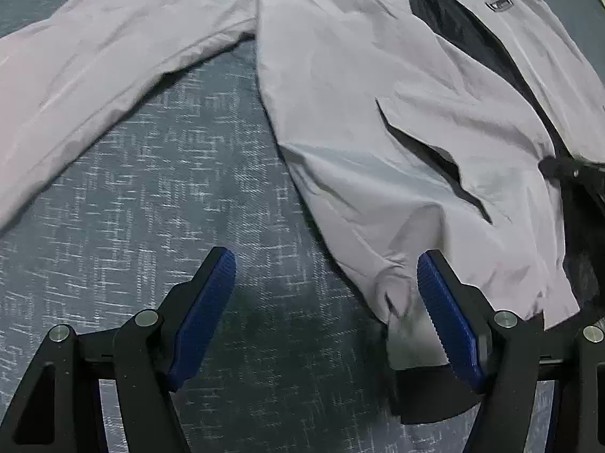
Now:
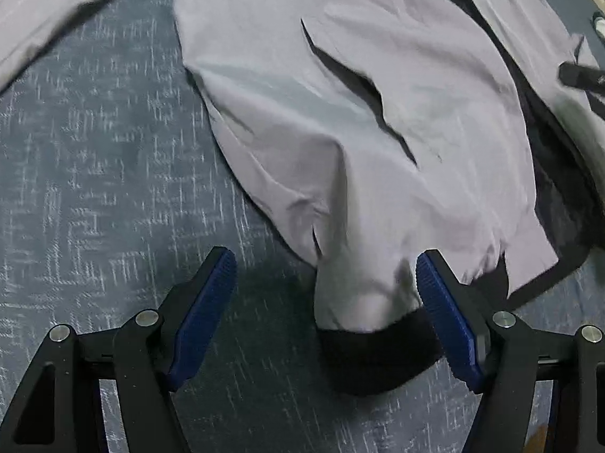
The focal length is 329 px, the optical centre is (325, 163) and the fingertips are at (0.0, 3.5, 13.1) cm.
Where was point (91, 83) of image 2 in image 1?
[179, 152]
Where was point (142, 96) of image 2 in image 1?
[230, 169]
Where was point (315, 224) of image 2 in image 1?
[389, 286]
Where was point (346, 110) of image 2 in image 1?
[424, 182]
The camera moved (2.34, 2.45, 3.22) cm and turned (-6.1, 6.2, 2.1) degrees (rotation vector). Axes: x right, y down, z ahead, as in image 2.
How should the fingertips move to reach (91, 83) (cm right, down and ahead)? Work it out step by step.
Same point in image 1: (179, 152)
Lens distortion: too large to triangulate
Estimated depth ≈ 16.0 cm
Right of the camera ≈ -14.4 cm
Down from the camera ≈ -4.9 cm
Offset = (right, down, depth) − fingertips = (-14.4, -4.9, 16.0) − (0.0, 3.5, 13.1) = (-14.4, -8.4, 2.9) cm
Between the fingers? no
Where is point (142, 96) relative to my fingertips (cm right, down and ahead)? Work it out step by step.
Same point in image 1: (230, 169)
Lens distortion: too large to triangulate
Estimated depth ≈ 17.2 cm
Right of the camera ≈ -10.9 cm
Down from the camera ≈ -4.0 cm
Offset = (right, down, depth) − fingertips = (-10.9, -4.0, 17.2) − (0.0, 3.5, 13.1) = (-10.9, -7.5, 4.1) cm
Between the fingers? no
